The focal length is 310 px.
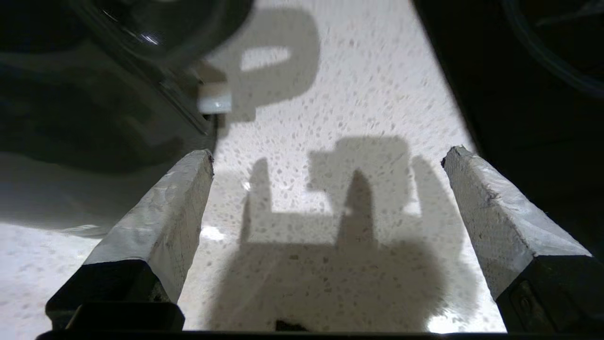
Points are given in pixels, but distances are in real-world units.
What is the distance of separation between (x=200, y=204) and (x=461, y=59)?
208 millimetres

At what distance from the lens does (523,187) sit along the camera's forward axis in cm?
19.0

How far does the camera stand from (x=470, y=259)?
0.592 ft

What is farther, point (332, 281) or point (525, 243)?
point (332, 281)

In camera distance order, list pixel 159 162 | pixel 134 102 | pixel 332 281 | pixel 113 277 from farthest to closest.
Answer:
pixel 332 281, pixel 159 162, pixel 134 102, pixel 113 277

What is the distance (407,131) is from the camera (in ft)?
0.679

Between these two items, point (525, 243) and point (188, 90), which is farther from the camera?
point (188, 90)

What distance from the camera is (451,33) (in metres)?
0.227

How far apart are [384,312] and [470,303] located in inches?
1.93

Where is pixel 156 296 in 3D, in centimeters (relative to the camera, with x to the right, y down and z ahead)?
(-3.9, 3.3, 8.0)

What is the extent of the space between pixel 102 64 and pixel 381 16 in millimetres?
206

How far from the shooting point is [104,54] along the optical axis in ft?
0.324

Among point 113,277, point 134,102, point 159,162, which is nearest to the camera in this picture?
point 113,277

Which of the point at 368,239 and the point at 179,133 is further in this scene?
the point at 368,239

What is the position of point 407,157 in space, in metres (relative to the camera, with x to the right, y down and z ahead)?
(0.069, -0.011, 0.201)

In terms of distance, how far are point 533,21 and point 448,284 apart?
0.206 m

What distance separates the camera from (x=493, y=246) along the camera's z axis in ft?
0.307

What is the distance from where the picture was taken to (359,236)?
7.39 inches

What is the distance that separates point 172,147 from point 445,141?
16.8 cm

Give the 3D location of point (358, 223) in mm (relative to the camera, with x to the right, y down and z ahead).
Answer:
(34, 30, 190)

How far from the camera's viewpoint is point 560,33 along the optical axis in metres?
0.224

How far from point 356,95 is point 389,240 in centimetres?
10.2

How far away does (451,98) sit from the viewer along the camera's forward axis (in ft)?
0.697
